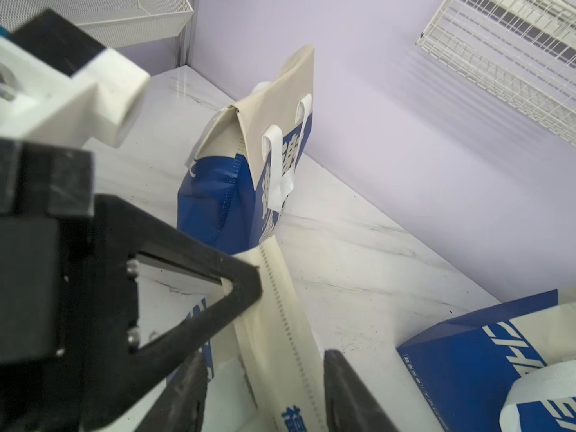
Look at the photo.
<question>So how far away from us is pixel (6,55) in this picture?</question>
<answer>0.086 m.</answer>
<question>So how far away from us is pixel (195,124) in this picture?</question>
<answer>0.558 m.</answer>
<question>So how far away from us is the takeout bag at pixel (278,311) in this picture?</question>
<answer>0.127 m.</answer>
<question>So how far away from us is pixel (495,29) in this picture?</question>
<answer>0.425 m.</answer>
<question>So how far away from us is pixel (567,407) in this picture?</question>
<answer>0.287 m.</answer>
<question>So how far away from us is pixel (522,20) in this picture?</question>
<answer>0.405 m.</answer>
